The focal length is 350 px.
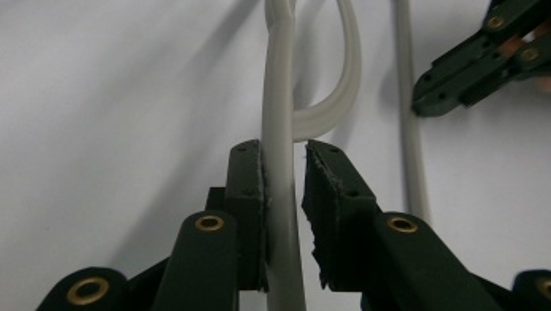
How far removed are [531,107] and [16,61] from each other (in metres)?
0.281

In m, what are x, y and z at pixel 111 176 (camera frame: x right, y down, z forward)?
(-0.063, 0.008, 0.129)

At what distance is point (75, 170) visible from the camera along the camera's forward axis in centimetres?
12.6

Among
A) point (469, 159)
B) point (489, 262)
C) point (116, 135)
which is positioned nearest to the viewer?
point (116, 135)

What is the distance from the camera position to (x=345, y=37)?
0.612 ft

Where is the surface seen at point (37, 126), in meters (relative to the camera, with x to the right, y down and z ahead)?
(-0.095, -0.012, 0.130)

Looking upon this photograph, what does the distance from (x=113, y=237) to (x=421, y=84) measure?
156 millimetres

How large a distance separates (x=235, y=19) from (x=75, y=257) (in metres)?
0.143

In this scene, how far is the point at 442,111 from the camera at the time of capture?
18.0cm

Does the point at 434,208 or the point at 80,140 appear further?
the point at 434,208

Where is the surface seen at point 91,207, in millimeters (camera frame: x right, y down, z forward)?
(-67, 19, 122)

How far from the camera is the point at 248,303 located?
0.346 feet

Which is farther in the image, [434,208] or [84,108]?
[434,208]

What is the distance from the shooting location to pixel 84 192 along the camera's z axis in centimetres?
12.4

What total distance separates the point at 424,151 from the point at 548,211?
7.0 cm

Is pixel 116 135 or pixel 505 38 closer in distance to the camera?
pixel 116 135

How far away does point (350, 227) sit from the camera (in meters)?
0.075

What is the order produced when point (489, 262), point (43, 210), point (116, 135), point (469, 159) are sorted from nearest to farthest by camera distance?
point (43, 210), point (116, 135), point (489, 262), point (469, 159)

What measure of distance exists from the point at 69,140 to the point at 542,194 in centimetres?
22.9

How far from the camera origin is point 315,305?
0.128m

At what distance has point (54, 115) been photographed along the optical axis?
0.134 m

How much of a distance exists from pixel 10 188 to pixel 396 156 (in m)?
0.165

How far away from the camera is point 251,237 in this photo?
0.075 m
